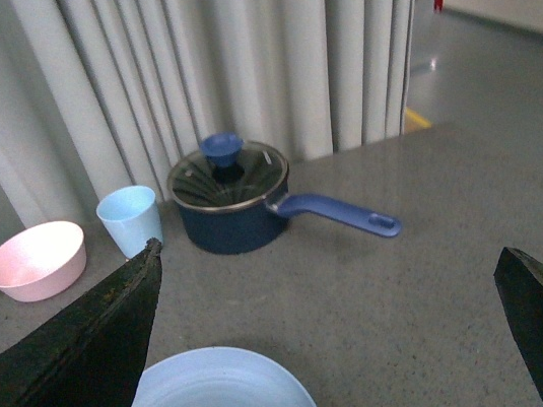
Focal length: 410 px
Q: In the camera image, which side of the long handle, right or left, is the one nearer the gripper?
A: left
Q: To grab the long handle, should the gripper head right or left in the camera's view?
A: right
